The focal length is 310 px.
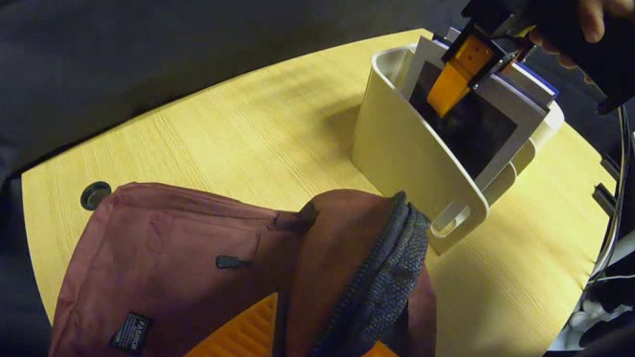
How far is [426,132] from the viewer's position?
314mm

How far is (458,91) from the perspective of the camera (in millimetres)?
269

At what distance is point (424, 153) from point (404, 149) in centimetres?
3.3

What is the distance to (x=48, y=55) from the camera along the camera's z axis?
0.25m

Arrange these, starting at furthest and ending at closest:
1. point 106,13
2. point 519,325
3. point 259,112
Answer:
point 259,112, point 519,325, point 106,13

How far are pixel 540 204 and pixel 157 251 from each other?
0.62 metres

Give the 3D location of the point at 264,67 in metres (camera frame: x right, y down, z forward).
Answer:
(-0.106, -0.266, 0.598)

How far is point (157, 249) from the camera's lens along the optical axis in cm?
25.9

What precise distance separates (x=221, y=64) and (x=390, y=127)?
12.92 inches

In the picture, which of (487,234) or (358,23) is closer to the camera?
(487,234)

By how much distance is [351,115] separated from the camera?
0.54 meters

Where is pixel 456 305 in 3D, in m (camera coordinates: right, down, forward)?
(0.191, 0.191, 0.349)

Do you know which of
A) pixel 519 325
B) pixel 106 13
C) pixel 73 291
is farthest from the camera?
pixel 519 325

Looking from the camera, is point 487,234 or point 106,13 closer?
point 106,13

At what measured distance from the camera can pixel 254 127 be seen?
0.50 metres

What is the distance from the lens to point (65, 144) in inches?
15.44

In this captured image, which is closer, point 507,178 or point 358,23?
point 507,178

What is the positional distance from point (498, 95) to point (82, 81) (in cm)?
52.3

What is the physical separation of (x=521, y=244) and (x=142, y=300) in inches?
21.07

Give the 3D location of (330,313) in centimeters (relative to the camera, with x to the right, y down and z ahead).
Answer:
(0.6, 5.8, 10.7)

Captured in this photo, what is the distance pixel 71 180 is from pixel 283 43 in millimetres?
485

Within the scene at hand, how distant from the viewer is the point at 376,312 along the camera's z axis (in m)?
0.11

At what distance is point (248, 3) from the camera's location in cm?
39.8
